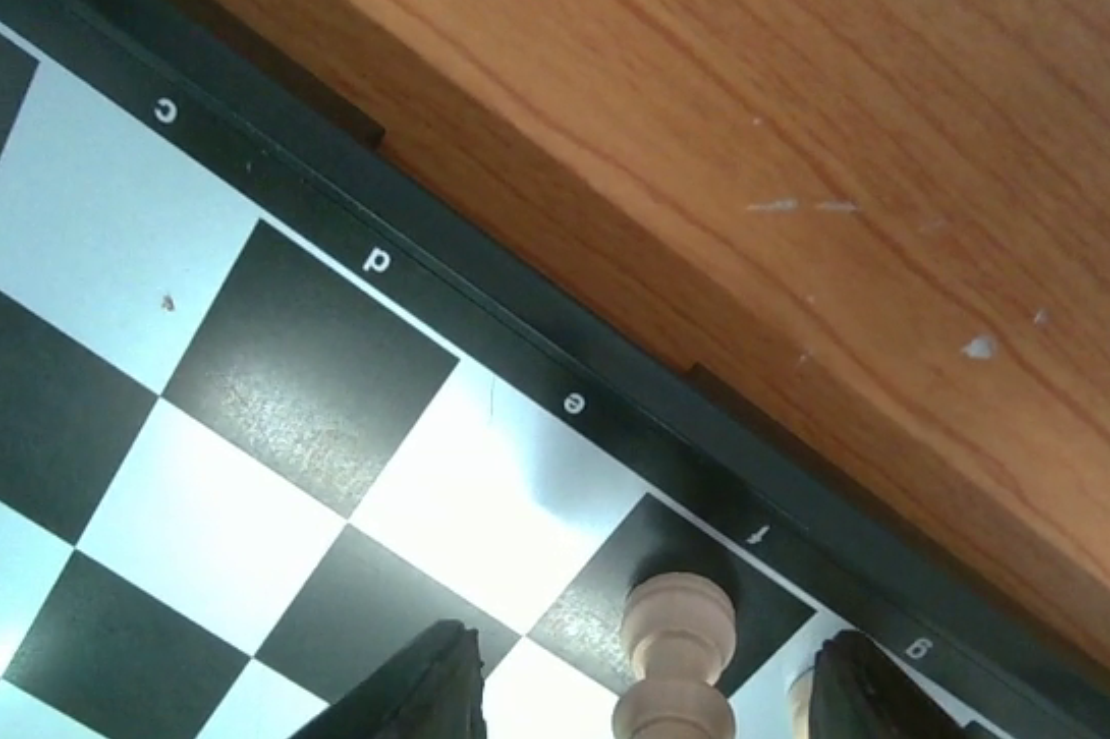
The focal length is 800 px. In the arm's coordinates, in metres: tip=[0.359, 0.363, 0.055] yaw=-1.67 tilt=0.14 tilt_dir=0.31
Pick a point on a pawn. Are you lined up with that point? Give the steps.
Pawn: pixel (675, 723)
Spot straight below the gripper: (655, 670)
Gap right in the image ~ 0.003 m
Gap up in the image ~ -0.004 m
Image right, in the arm's axes = (cos(yaw), sin(yaw)) = (cos(-1.67), sin(-1.67)) = (-0.099, -0.995)
Image up, in the arm's axes = (-sin(yaw), cos(yaw)) = (0.995, -0.099)
Move = gap right * image right + gap up * image up = 0.003 * (-0.099, -0.995) + (-0.004) * (0.995, -0.099) = (-0.004, -0.003) m
Target = tip + move = (0.359, 0.363) + (-0.004, -0.003) = (0.355, 0.360) m
Distance to move = sqrt((-0.004)**2 + (-0.003)**2) = 0.005 m
Lined up (within 0.02 m)? 0.005 < 0.02, so yes
